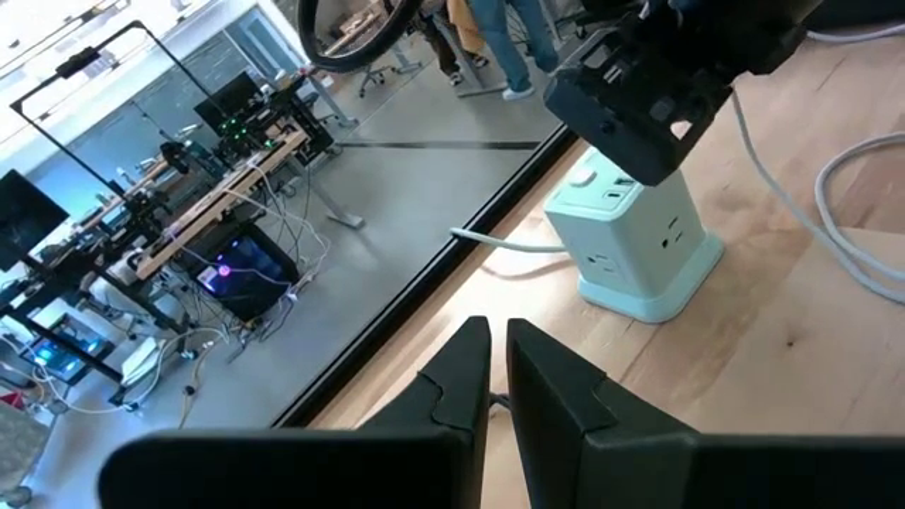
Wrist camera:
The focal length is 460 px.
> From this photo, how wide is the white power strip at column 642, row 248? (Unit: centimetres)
11 centimeters
